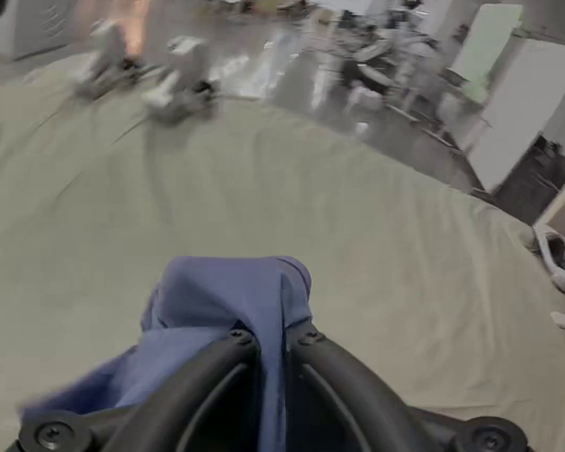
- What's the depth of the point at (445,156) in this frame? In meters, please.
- 3.17 m
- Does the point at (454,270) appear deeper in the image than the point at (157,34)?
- Nope
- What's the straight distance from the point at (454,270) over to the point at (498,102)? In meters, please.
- 3.42 m
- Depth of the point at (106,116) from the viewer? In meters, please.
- 0.54 m
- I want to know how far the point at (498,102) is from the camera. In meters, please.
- 2.77 m
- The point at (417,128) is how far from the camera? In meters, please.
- 3.58 m
